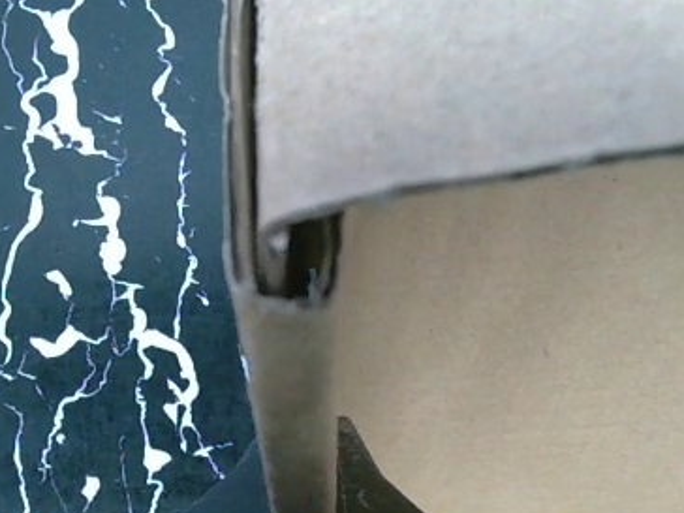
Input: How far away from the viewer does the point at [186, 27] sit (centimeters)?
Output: 27.9
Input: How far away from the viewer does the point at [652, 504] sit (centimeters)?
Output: 19.6
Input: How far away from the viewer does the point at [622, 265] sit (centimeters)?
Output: 15.7
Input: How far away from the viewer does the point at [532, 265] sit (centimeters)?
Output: 15.5
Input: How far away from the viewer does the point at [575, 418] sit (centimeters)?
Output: 17.7
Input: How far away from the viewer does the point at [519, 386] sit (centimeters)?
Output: 17.1
